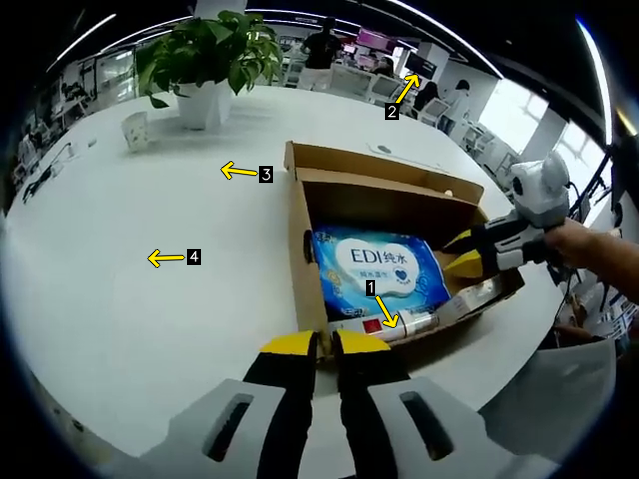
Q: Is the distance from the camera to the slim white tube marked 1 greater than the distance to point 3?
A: no
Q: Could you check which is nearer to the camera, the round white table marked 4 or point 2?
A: Closer: the round white table marked 4
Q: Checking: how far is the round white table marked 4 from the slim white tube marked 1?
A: It's about 11.0 in.
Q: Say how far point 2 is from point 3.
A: About 162.5 in apart.
